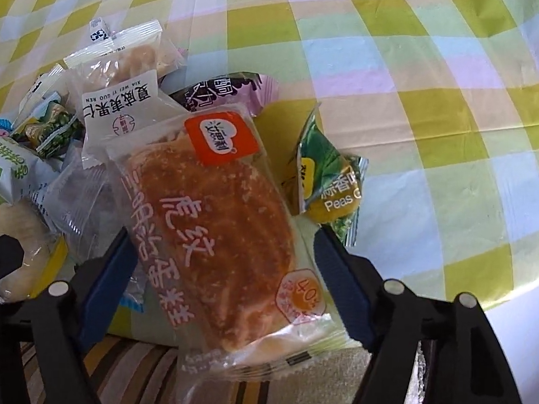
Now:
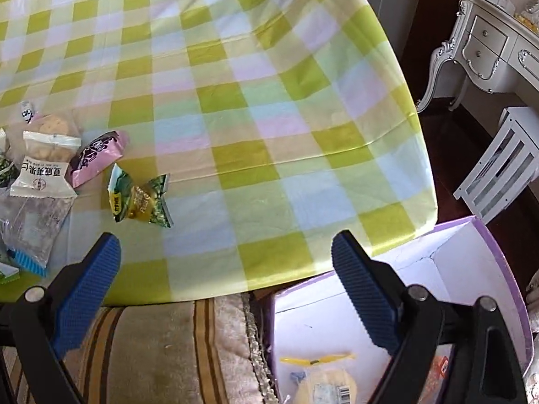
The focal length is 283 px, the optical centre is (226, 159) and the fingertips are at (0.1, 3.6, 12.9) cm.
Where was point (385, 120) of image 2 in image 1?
out of view
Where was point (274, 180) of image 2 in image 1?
[483, 159]
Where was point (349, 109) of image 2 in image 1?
[538, 66]
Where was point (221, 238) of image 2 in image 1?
[426, 253]
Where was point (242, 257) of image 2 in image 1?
[446, 286]
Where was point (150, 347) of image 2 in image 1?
out of view
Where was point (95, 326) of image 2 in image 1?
out of view
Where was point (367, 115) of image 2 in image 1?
out of view
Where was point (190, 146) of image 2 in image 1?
[367, 87]
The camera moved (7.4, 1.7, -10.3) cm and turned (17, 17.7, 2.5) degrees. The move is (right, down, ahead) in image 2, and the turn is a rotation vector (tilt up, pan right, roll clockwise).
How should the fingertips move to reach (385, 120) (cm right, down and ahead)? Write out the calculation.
Same point in image 1: out of view, so can't triangulate
Estimated depth: about 28.3 cm
Right of the camera: about 18.1 cm
Down from the camera: about -4.4 cm
Offset = (right, down, depth) - fingertips = (18.1, -4.4, 28.3) - (0.1, 3.6, 12.9) = (18.0, -8.0, 15.4) cm
Between the fingers? no
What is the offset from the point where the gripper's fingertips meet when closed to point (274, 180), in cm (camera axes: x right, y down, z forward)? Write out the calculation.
Same point in image 1: (483, 159)
Lens distortion: too large to triangulate
Estimated depth: about 26.6 cm
Right of the camera = (x - centre x) * depth / focal length = (274 - 226) * 26.6 / 283 = 4.5 cm
Down from the camera = (y - centre y) * depth / focal length = (180 - 159) * 26.6 / 283 = 2.0 cm
Offset = (right, down, depth) - fingertips = (4.5, 2.0, 26.6) - (0.1, 3.6, 12.9) = (4.4, -1.6, 13.7) cm
Between the fingers? no
